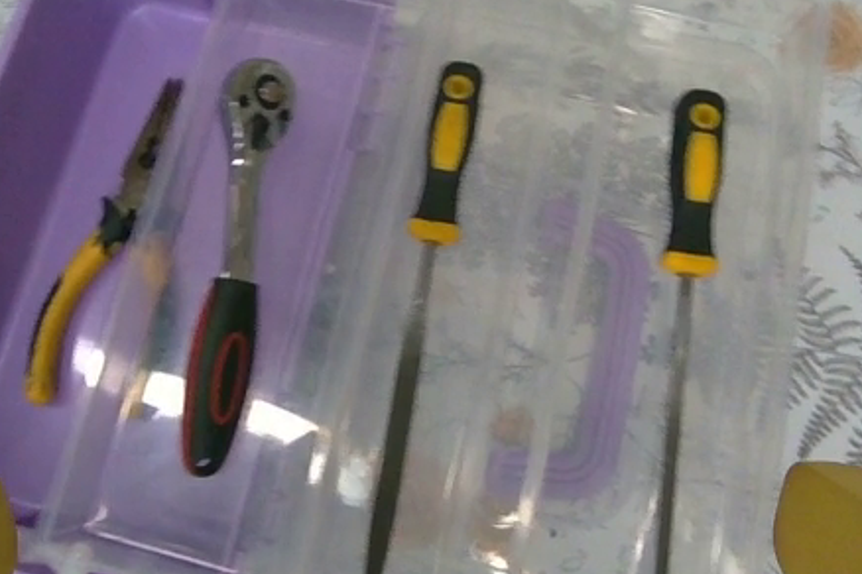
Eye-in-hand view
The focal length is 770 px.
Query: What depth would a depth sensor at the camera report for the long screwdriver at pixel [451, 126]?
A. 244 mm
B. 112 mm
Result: A. 244 mm
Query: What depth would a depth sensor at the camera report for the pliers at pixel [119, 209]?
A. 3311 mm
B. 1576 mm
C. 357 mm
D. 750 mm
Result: C. 357 mm
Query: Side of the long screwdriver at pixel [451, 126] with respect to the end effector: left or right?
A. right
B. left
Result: A. right
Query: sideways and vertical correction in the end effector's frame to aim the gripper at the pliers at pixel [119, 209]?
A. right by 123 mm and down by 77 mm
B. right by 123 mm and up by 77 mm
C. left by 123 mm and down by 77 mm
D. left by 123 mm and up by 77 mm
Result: C. left by 123 mm and down by 77 mm
